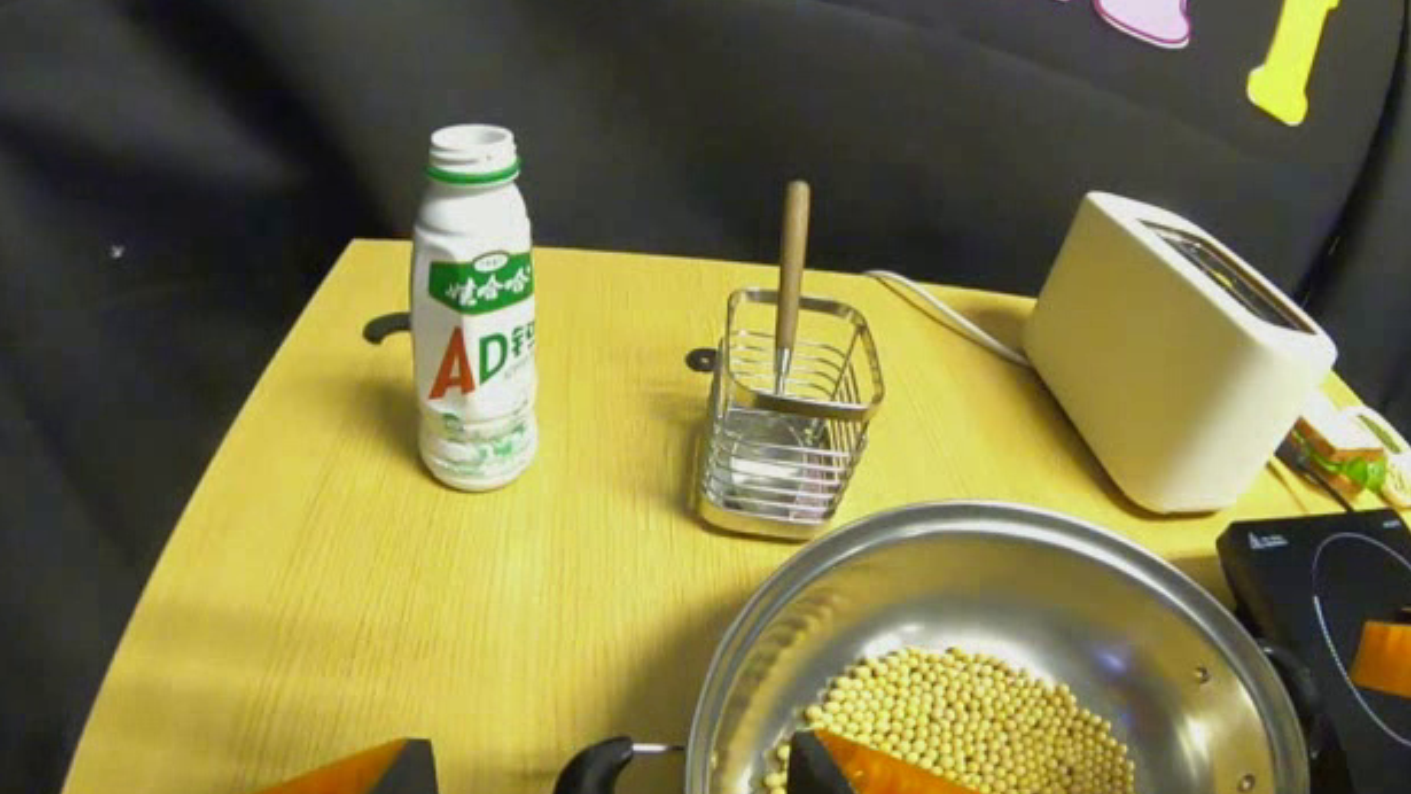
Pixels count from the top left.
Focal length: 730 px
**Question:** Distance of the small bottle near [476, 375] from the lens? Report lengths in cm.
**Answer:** 33.1

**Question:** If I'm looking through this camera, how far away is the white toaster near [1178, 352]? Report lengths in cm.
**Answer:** 36.2

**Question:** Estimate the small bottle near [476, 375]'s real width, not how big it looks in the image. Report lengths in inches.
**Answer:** 2.1

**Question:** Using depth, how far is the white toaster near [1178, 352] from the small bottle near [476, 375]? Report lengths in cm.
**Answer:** 42.2

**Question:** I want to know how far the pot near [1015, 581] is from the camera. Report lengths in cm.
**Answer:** 29.5

